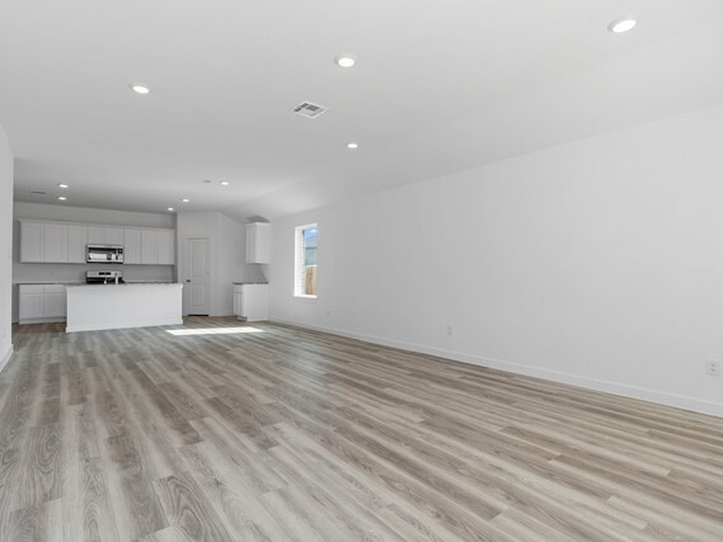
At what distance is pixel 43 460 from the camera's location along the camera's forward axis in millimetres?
2180

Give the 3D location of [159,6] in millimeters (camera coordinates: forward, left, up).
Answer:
(2371, 1215, 1587)

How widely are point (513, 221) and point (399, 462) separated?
317cm

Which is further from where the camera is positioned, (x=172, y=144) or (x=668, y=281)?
(x=172, y=144)

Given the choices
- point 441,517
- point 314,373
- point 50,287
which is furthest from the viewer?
point 50,287

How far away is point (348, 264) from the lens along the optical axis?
22.8 feet

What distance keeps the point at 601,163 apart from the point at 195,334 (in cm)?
654

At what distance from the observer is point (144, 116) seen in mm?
4010

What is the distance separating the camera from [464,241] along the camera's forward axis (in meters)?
5.03

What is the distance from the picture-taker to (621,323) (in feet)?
11.9

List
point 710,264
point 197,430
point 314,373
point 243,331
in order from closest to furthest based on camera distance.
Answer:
point 197,430
point 710,264
point 314,373
point 243,331

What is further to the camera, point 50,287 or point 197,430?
point 50,287

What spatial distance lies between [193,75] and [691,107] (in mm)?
4005

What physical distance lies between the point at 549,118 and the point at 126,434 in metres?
4.28

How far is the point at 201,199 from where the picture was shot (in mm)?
8581

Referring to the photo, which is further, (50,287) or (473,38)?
(50,287)

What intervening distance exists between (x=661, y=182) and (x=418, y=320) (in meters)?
3.16

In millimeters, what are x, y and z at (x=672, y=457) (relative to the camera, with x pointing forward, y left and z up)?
(2356, -1821, -1094)

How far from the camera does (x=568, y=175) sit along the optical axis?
4.01 meters

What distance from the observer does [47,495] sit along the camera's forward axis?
1826 mm

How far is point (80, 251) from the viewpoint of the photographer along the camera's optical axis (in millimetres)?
9291

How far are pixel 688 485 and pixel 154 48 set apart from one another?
418 cm

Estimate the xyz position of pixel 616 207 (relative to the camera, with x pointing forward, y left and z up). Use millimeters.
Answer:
(3667, -2329, 580)
